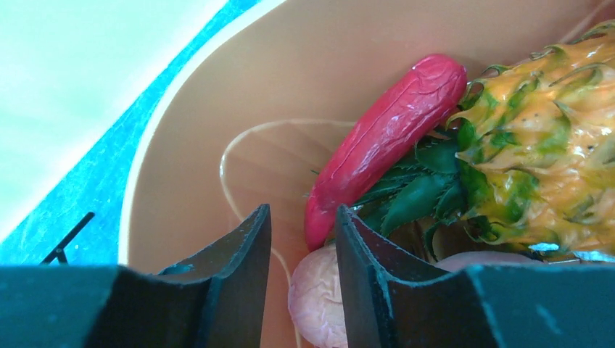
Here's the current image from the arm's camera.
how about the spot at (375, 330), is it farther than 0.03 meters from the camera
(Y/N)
Y

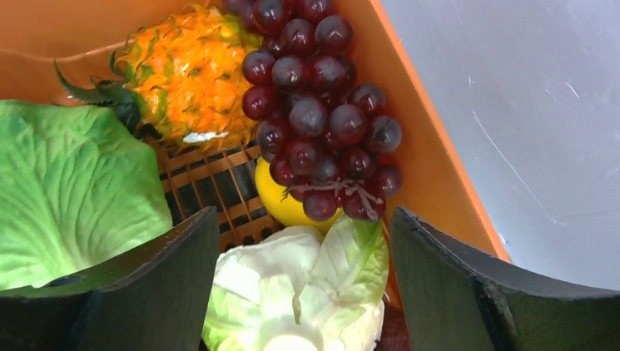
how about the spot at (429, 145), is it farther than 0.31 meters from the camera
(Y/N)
N

